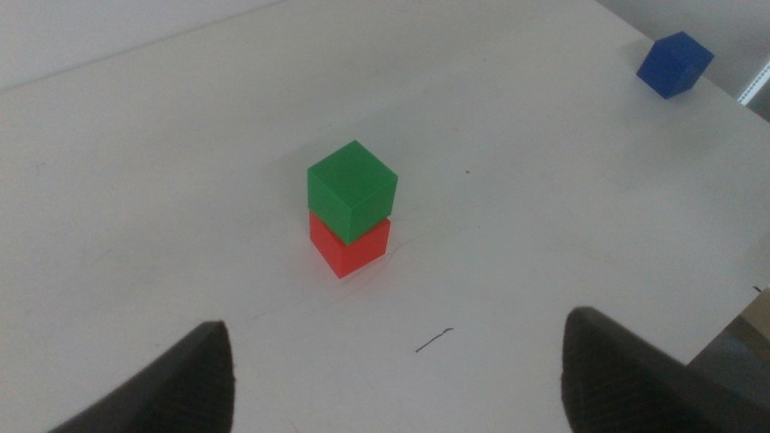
Question: Which side of the image, left or right, is farther from the small deep-blue plastic cube at (677, 60)?
1: right 2: left
Answer: 2

Question: Which way, right or left, would the small deep-blue plastic cube at (677, 60) travel in the picture if someone kicked it straight away from the green cube at (351, 181)?
1: right 2: left
Answer: 1

Question: Cropping in from just one edge, from which edge, bottom or top, would the green cube at (351, 181) survive longer than the small deep-blue plastic cube at (677, 60)?
1: bottom 2: top
Answer: 2

